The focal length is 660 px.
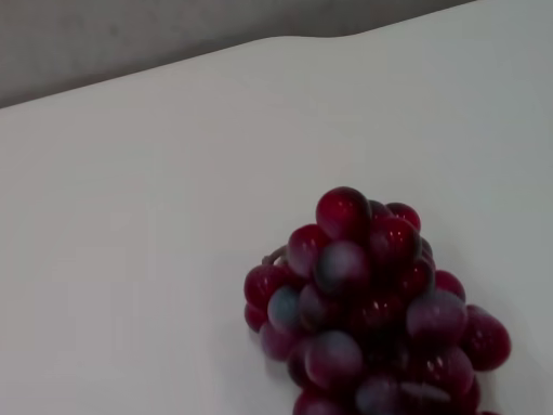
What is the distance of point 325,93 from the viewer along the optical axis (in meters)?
0.378

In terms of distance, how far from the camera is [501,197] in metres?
0.303

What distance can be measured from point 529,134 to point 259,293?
168 mm

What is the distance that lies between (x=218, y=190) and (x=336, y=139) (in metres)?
0.069

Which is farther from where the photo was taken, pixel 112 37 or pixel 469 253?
pixel 112 37

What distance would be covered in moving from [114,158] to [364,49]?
0.533 feet

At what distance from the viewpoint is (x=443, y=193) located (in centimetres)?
31.1

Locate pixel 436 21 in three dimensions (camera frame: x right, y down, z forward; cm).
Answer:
(9.8, -11.5, 40.7)

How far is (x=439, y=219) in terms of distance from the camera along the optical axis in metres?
0.300

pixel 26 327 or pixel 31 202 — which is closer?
pixel 26 327

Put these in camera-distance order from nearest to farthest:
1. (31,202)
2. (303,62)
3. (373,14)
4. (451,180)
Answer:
(451,180)
(31,202)
(303,62)
(373,14)

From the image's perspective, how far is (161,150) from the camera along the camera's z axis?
368mm

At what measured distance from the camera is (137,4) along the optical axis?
405 millimetres

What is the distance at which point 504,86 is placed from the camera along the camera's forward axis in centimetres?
35.6

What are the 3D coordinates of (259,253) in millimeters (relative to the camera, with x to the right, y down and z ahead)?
(-8, 21, 304)

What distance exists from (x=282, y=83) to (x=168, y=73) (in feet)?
0.258

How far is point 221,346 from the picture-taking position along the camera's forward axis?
10.80 inches

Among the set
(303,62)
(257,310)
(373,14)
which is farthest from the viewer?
(373,14)

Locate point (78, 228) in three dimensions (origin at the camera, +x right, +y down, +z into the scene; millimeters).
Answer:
(-101, 10, 337)

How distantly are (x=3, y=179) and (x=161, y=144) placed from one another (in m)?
0.091

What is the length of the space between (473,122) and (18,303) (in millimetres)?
240

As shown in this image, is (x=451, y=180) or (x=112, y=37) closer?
(x=451, y=180)

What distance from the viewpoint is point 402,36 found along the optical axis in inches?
15.86
